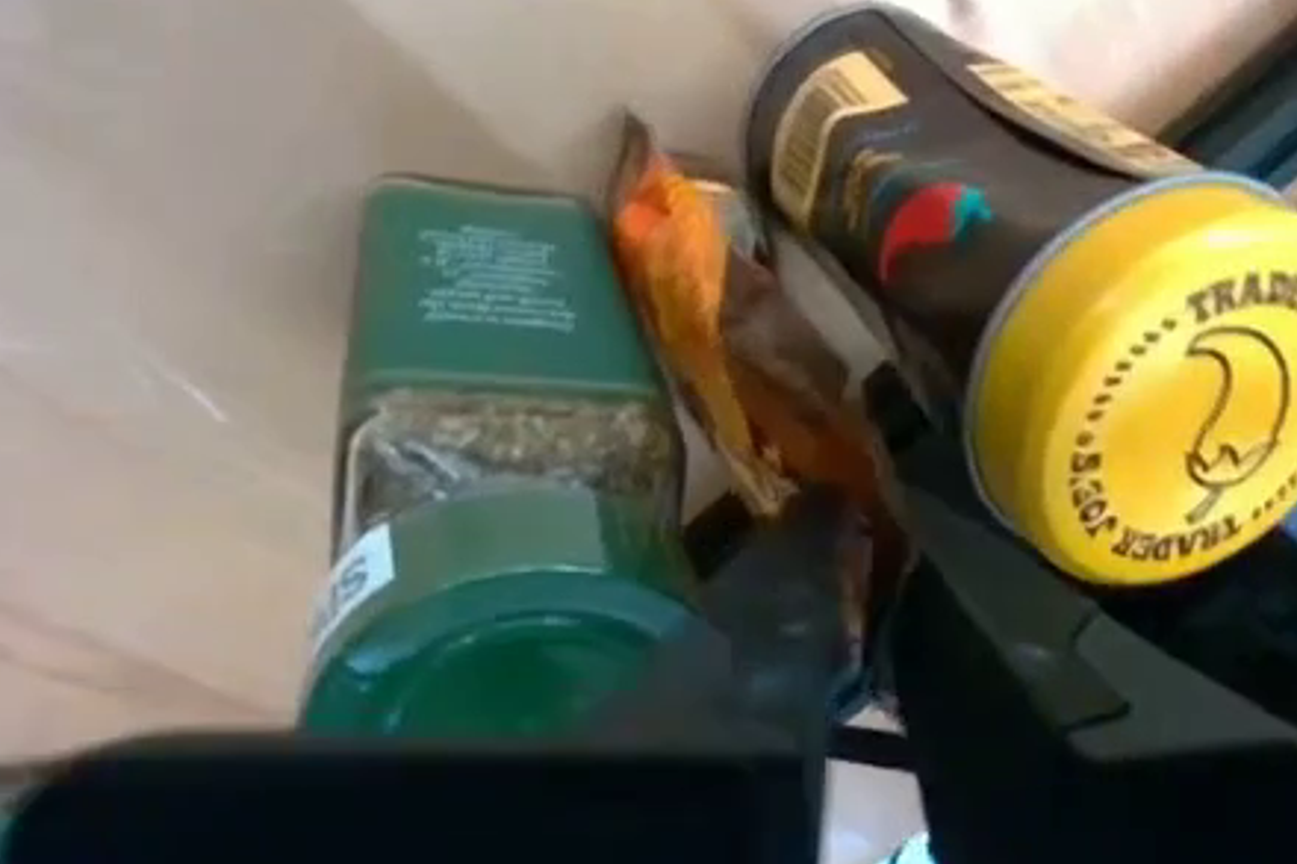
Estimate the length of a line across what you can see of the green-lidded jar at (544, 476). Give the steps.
Actual span ≈ 4.1 cm
Opposite edges: (340, 451), (676, 493)
Span in pixels = √((676 - 340)² + (493 - 451)²) = 339 px
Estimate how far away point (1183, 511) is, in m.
0.118
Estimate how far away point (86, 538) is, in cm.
19.6
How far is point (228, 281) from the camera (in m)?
0.178
